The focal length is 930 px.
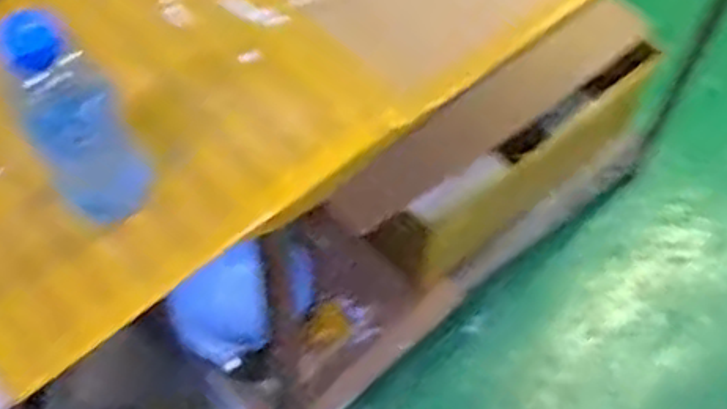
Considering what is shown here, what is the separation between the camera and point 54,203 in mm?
780

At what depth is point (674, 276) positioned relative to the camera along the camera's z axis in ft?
5.47

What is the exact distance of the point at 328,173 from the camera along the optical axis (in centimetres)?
79.6

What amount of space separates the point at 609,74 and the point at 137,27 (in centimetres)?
86.2

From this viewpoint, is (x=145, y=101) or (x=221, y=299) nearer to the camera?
(x=145, y=101)

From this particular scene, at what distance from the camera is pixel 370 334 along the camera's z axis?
1462 mm

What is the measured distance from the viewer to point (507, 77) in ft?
4.90

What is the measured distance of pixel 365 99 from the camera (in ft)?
2.66

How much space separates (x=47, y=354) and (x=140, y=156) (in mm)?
175

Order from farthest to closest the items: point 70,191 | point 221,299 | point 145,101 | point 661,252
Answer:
point 661,252 → point 221,299 → point 145,101 → point 70,191

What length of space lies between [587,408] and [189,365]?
2.225ft

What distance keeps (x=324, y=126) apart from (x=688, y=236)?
1.07 m

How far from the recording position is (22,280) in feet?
2.51

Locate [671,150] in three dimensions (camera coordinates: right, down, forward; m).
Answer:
(0.575, -0.102, 1.777)

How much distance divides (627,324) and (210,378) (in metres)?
0.76

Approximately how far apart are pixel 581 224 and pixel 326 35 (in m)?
0.97

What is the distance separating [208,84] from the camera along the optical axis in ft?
2.73

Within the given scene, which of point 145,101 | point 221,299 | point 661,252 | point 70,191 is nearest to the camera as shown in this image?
point 70,191

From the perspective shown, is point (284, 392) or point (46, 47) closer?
point (46, 47)

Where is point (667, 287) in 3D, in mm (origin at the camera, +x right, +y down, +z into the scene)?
(534, 145, 1667)

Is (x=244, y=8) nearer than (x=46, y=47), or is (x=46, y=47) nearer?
(x=46, y=47)

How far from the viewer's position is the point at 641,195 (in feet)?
5.75

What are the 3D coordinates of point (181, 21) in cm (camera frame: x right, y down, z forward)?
(-17.0, -17.1, 86.6)
